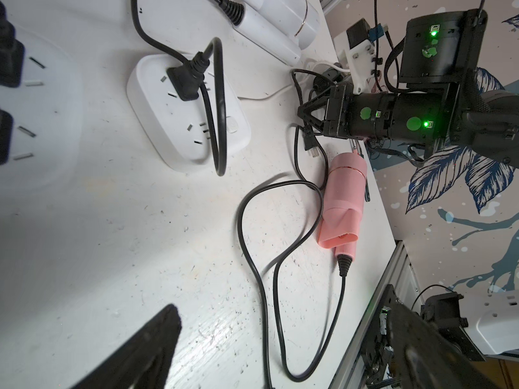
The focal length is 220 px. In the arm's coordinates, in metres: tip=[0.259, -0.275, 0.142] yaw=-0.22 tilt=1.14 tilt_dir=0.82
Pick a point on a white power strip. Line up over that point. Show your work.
White power strip: pixel (173, 119)
Going straight down, the gripper lands at: (164, 305)
Error right in the picture: about -0.035 m, ignoring height (the point only appears right of the landing spot because of the viewpoint)
Error up in the picture: about 0.134 m
Picture right, in the arm's axes = (cos(yaw), sin(yaw)) = (cos(-0.22), sin(-0.22)) = (0.976, -0.218)
Picture up, in the arm's axes = (-sin(yaw), cos(yaw)) = (0.218, 0.976)
Move = error right * picture right + error up * picture up = -0.035 * (0.976, -0.218) + 0.134 * (0.218, 0.976) = (-0.005, 0.138) m
Target = tip + move = (0.259, -0.275) + (-0.005, 0.138) = (0.254, -0.137) m
Length of the move = sqrt((-0.005)^2 + 0.138^2) = 0.138 m
Already lined up (within 0.02 m)? 0.138 >= 0.02, so no
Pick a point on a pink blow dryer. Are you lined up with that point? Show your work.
Pink blow dryer: pixel (344, 196)
Going straight down, the gripper lands at: (164, 305)
Error right in the picture: about 0.212 m
Error up in the picture: about 0.137 m
Picture right, in the arm's axes = (cos(yaw), sin(yaw)) = (cos(-0.22), sin(-0.22)) = (0.976, -0.218)
Picture up, in the arm's axes = (-sin(yaw), cos(yaw)) = (0.218, 0.976)
Move = error right * picture right + error up * picture up = 0.212 * (0.976, -0.218) + 0.137 * (0.218, 0.976) = (0.237, 0.087) m
Target = tip + move = (0.259, -0.275) + (0.237, 0.087) = (0.496, -0.188) m
Length of the move = sqrt(0.237^2 + 0.087^2) = 0.252 m
Lined up (within 0.02 m)? 0.252 >= 0.02, so no
